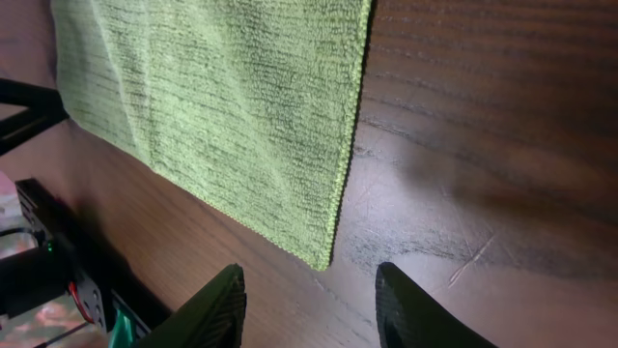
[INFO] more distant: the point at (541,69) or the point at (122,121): point at (122,121)
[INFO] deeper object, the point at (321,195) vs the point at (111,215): point at (111,215)
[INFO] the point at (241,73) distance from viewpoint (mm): 157
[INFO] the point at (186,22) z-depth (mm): 173
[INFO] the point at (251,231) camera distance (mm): 186
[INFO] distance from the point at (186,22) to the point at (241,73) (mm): 50
